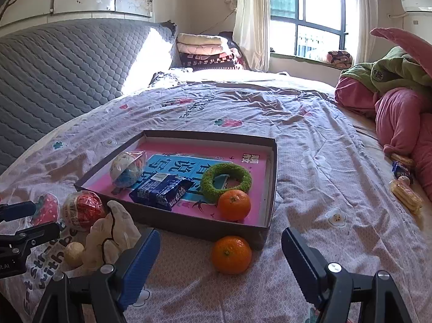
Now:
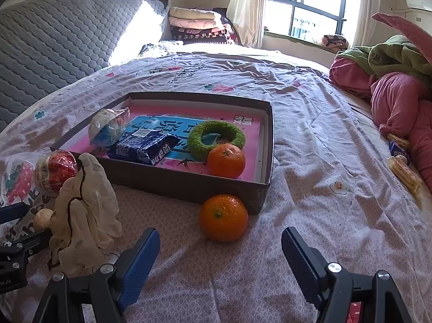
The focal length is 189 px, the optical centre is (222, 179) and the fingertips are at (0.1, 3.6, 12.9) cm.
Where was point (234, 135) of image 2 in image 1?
[241, 177]
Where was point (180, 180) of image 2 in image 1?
[195, 223]
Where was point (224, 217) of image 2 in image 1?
[231, 256]
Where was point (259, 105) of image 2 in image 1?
[266, 142]
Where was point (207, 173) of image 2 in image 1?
[217, 217]
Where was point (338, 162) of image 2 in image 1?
[339, 194]
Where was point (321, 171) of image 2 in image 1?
[321, 206]
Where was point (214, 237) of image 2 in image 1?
[223, 271]
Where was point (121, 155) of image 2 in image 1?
[142, 198]
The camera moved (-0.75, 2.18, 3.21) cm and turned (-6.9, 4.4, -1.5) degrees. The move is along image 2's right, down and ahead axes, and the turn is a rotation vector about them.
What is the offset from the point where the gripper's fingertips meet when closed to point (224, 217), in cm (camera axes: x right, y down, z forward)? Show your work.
Match in image 1: (231, 256)
Lens distortion: too large to triangulate
Depth ≈ 13.9 cm
Right of the camera = (x − centre x) × depth ÷ focal length = (224 − 222) × 13.9 ÷ 189 = 0.1 cm
Down from the camera = (y − centre y) × depth ÷ focal length = (217 − 179) × 13.9 ÷ 189 = 2.8 cm
From the fingertips = (right, down, depth) − fingertips = (0.1, 2.8, 13.9) − (0.1, 3.6, 12.9) = (0.0, -0.8, 1.0) cm
Between the fingers? maybe
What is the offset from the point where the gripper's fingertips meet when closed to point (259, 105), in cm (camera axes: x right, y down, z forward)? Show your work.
Match in image 1: (266, 142)
Lens distortion: too large to triangulate
Depth ≈ 31.9 cm
Right of the camera ≈ 6.8 cm
Down from the camera ≈ -13.5 cm
From the fingertips = (right, down, depth) − fingertips = (6.8, -13.5, 31.9) − (0.1, 3.6, 12.9) = (6.7, -17.1, 19.0) cm
Between the fingers? no
